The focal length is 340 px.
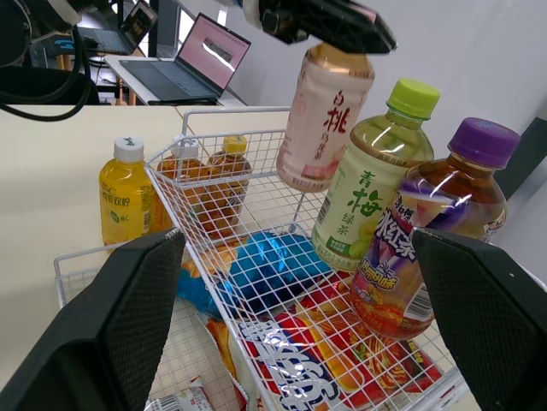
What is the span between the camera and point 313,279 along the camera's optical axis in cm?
36.8

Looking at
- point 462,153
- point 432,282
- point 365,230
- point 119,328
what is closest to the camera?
point 119,328

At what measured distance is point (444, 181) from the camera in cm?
18.6

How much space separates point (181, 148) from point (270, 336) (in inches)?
7.14

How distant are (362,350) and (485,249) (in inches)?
9.86

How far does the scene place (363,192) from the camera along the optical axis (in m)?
0.23

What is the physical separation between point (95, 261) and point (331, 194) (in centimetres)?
30.2

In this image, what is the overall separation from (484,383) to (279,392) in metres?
0.22

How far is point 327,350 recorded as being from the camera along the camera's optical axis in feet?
0.94

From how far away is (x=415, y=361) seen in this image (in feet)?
0.92

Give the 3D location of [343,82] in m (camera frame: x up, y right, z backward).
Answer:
(0.090, 0.049, -0.242)

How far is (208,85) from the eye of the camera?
1.21 m

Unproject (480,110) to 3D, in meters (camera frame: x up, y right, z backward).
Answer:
(0.205, 0.438, -0.710)

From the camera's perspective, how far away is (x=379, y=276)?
0.734ft

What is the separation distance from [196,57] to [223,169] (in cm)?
100.5

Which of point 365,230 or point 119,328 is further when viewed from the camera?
point 365,230

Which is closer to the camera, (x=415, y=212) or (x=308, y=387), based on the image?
(x=415, y=212)

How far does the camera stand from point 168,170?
12.06 inches

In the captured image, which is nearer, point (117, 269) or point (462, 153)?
point (117, 269)

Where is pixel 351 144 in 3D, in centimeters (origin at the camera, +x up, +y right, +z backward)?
(4.3, 5.3, -23.4)

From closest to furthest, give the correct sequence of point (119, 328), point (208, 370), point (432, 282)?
point (119, 328)
point (432, 282)
point (208, 370)

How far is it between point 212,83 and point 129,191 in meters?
0.95

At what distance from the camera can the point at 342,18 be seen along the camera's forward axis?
0.706ft
